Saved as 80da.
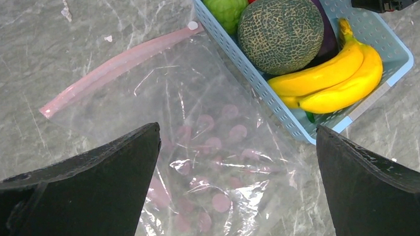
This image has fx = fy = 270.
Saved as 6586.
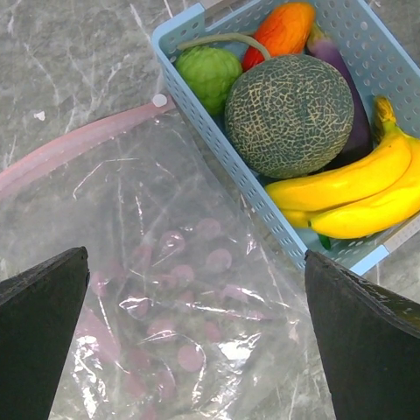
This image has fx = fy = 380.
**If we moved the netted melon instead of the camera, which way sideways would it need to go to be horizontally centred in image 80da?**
left

